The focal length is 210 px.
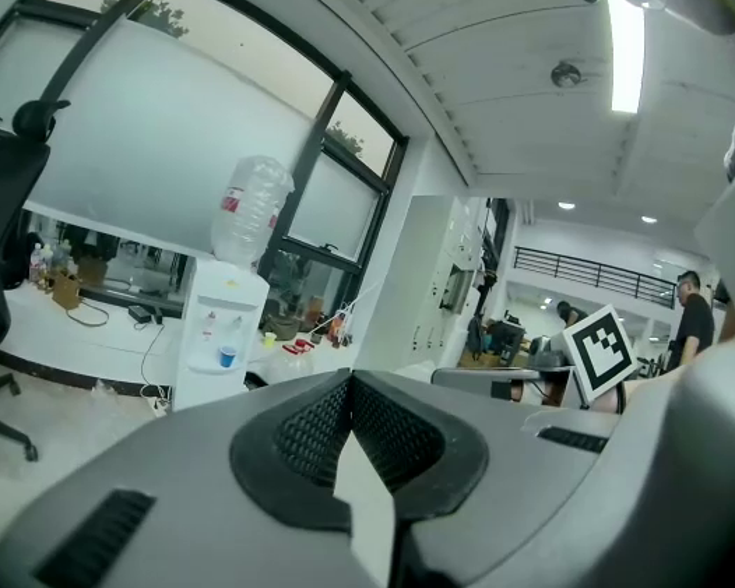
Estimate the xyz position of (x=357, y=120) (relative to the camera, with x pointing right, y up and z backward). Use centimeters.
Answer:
(-6.6, 159.2, -157.6)

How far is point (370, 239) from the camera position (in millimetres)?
2001

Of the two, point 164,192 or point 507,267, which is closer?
point 164,192

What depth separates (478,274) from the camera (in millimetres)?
2871

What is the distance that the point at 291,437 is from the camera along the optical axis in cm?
6.5

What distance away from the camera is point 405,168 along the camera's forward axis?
194.9 centimetres

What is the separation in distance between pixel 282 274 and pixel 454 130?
2.463 meters

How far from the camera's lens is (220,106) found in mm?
822

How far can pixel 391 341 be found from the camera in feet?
5.685

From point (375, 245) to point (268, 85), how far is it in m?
1.614

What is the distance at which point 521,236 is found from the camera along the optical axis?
21.400 feet

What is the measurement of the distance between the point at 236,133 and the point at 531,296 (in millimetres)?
8071

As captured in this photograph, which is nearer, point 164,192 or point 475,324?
point 164,192

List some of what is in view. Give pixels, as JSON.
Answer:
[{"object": "ceiling strip lamp", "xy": [622, 41]}]

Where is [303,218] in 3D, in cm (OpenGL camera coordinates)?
(-48.6, 58.1, -151.0)

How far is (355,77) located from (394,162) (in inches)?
36.64

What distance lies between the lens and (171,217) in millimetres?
880

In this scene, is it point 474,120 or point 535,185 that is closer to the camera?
point 474,120
